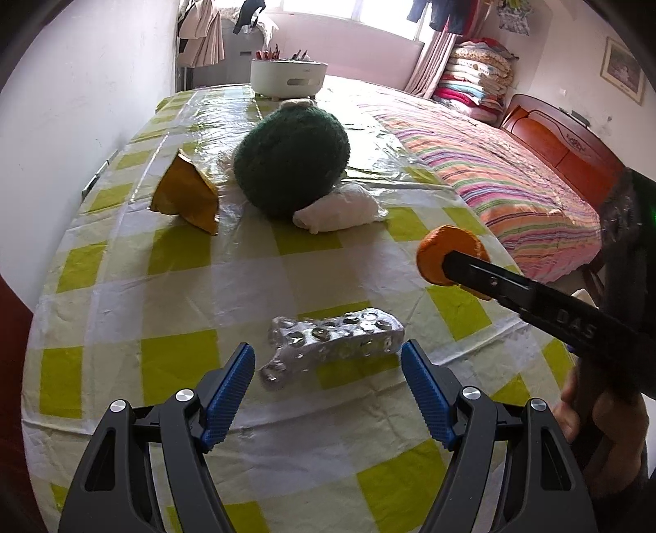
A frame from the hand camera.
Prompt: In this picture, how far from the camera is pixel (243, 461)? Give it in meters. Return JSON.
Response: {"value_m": 0.105}

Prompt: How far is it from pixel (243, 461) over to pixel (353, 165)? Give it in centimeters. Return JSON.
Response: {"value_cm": 35.9}

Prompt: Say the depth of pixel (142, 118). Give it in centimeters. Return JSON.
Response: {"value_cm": 64.8}

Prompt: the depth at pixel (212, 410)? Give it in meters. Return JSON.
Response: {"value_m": 0.069}

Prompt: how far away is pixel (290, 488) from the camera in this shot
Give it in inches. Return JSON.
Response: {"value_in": 3.9}

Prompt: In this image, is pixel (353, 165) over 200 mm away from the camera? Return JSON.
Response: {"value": true}

